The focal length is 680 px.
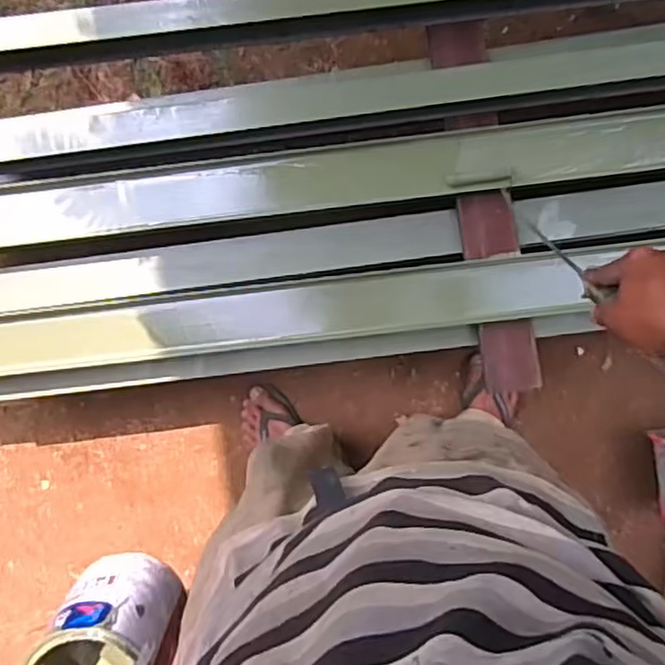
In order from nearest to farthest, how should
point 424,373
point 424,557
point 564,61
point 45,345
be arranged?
1. point 424,557
2. point 564,61
3. point 45,345
4. point 424,373

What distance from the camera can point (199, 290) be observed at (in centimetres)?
116.2

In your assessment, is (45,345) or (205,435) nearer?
(45,345)

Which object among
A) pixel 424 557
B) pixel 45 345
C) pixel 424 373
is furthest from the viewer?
pixel 424 373

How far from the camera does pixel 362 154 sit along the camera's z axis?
3.664 ft

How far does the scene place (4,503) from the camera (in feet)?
4.637

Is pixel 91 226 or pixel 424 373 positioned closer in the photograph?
pixel 91 226

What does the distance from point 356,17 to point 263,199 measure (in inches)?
18.05

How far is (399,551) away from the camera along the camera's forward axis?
0.406 m

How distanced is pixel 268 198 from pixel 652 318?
75.1 centimetres

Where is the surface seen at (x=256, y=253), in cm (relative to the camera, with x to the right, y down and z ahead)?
(-13.0, -13.9, 116.4)

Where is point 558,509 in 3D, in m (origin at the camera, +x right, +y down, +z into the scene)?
(0.185, 0.143, 0.573)

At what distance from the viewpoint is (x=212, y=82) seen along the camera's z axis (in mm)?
1360

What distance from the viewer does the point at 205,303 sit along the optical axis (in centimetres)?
114.7

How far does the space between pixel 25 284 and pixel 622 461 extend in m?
1.173

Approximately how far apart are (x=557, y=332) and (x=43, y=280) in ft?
3.051

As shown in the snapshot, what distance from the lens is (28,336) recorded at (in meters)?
1.114

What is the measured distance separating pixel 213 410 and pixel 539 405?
2.146ft

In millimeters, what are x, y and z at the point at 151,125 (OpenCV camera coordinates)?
(-277, -319, 1026)

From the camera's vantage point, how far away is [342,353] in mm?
1246

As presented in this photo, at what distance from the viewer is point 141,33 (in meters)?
1.030

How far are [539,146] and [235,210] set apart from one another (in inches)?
19.92
